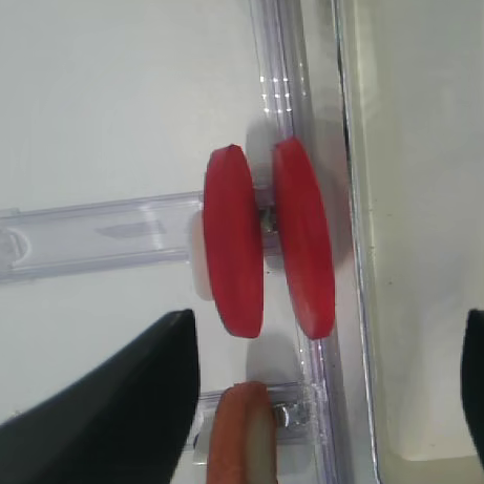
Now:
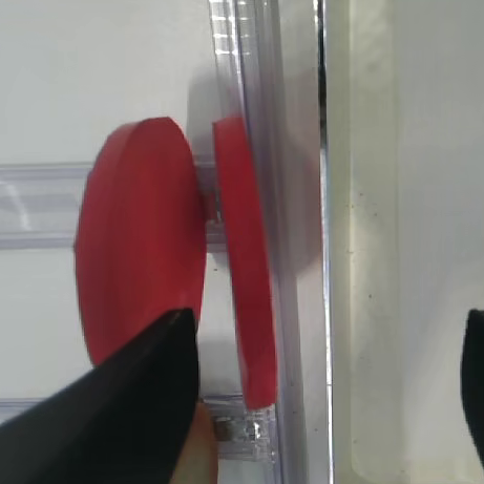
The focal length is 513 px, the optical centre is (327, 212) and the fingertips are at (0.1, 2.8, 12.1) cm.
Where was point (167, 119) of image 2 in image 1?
[240, 148]
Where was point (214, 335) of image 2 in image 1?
[269, 329]
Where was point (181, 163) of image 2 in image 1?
[247, 185]
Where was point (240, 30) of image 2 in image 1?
[283, 90]
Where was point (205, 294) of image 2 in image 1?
[264, 293]
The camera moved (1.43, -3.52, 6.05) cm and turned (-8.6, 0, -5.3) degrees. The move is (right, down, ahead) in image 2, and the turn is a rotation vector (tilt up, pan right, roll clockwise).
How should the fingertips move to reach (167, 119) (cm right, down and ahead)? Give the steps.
Same point in image 1: (240, 148)
Lens distortion: small
Corrected for the turn = (240, 148) rotated by (8.6, 0, 5.3) degrees = (247, 60)
Disparity in x = 247 - 167 = 80 px
Pixels from centre = 247 - 327 = -80 px
Depth = (focal length * move right - pixels from centre * move ahead) / disparity = (513 * 1.43 - (-80) * 6.05) / 80 = (733.59 - (-484)) / 80 = 1217.59 / 80 = 15.2 cm
Right of the camera = (x - centre x) * depth / focal length = (167 - 327) * 15.2 / 513 = -4.7 cm
Down from the camera = (y - centre y) * depth / focal length = (119 - 212) * 15.2 / 513 = -2.8 cm
From the fingertips = (right, down, depth) - fingertips = (-4.7, -2.8, 15.2) - (0.1, 2.8, 12.1) = (-4.8, -5.6, 3.1) cm
Between the fingers? no
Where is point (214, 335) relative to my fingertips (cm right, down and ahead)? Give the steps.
Same point in image 1: (269, 329)
Lens distortion: small
Corrected for the turn = (269, 329) rotated by (8.6, 0, 5.3) degrees = (263, 245)
Disparity in y = 245 - 335 = -90 px
Pixels from centre = 245 - 212 = 33 px
Depth = (focal length * move down - pixels from centre * move ahead) / disparity = (513 * (-3.52) - 33 * 6.05) / (-90) = (-1805.76 - 199.65) / (-90) = -2005.41 / (-90) = 22.3 cm
Right of the camera = (x - centre x) * depth / focal length = (214 - 327) * 22.3 / 513 = -4.9 cm
Down from the camera = (y - centre y) * depth / focal length = (335 - 212) * 22.3 / 513 = 5.3 cm
From the fingertips = (right, down, depth) - fingertips = (-4.9, 5.3, 22.3) - (0.1, 2.8, 12.1) = (-5.0, 2.5, 10.2) cm
Between the fingers? no
